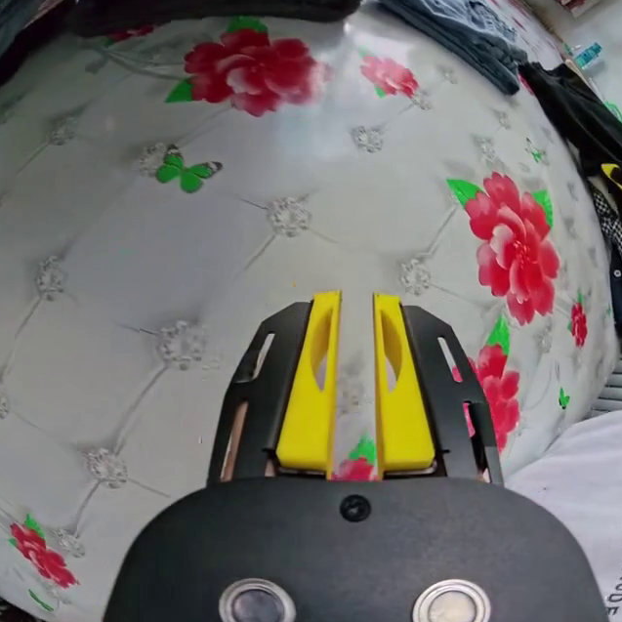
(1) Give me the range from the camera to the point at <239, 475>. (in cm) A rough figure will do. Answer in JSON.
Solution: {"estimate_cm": 6}
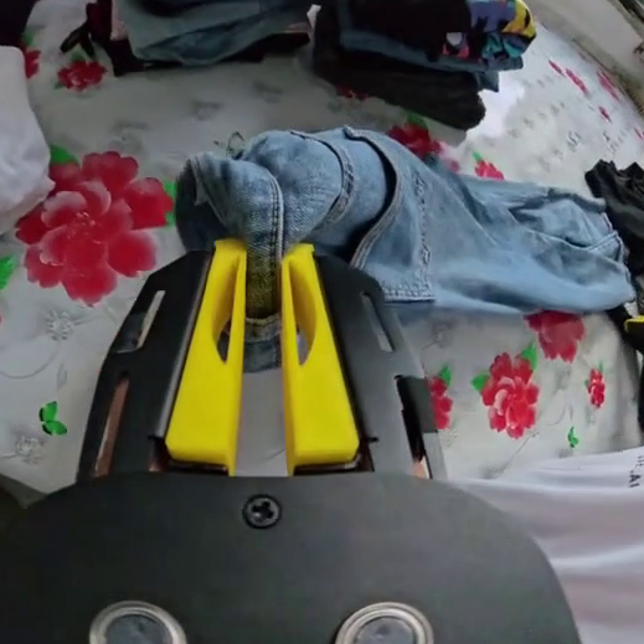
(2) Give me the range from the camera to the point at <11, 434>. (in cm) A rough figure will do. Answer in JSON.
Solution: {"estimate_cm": 30}
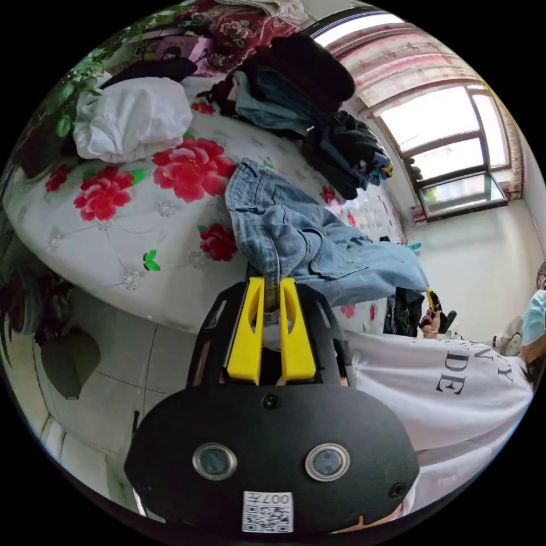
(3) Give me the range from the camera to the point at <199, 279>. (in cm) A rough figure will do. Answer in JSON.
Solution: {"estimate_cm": 28}
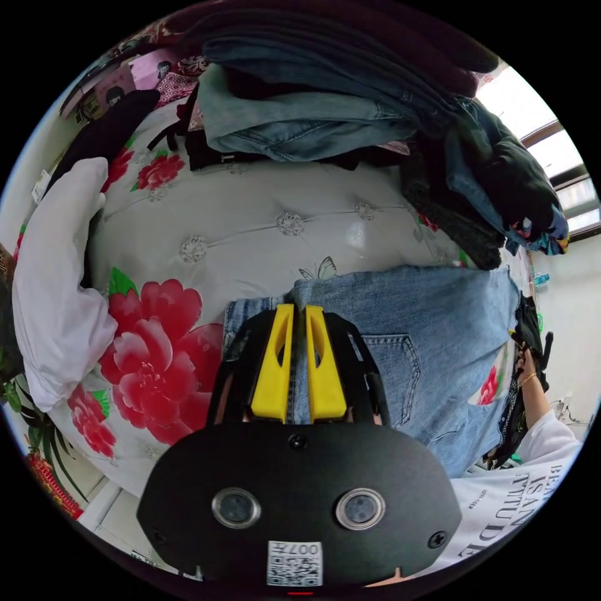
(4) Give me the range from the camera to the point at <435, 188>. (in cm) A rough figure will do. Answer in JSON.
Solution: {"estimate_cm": 23}
